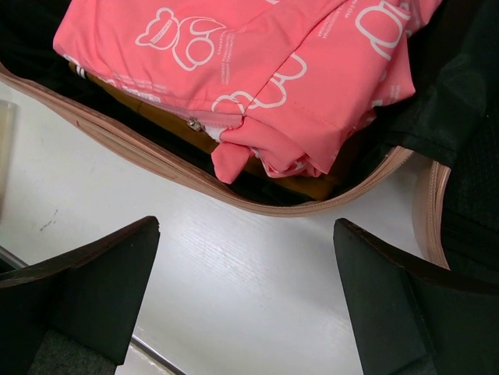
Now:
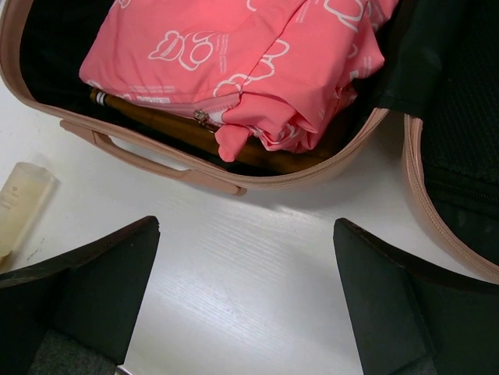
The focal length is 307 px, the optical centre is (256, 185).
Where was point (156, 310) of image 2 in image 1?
[184, 298]
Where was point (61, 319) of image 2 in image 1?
on the gripper
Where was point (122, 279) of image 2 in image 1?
on the gripper
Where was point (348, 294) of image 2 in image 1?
on the gripper
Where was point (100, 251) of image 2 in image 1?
on the gripper
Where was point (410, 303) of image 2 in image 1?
on the gripper
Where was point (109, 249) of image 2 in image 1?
on the gripper
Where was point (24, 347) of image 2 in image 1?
on the gripper
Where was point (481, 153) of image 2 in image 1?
out of view
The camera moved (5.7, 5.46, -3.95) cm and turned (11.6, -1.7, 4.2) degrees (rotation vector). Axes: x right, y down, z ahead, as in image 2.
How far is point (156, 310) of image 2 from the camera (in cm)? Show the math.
Same point in image 1: (184, 298)
Lens distortion: small
With the camera's turn undone = (184, 298) rotated by (-11.6, 1.7, -4.2) degrees = (198, 380)
Disparity in y = 380 - 310 = 70 px
Pixels from centre = 380 - 185 = 195 px
Depth = (focal length · move down - pixels from centre · move ahead) / disparity = (307 · 5.46 - 195 · (-3.95)) / 70 = (1676.22 - (-770.25)) / 70 = 2446.47 / 70 = 34.9 cm
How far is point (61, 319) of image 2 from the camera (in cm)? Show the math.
Same point in image 1: it moves with the camera, so can't triangulate
Depth by eye ≈ 7.7 cm
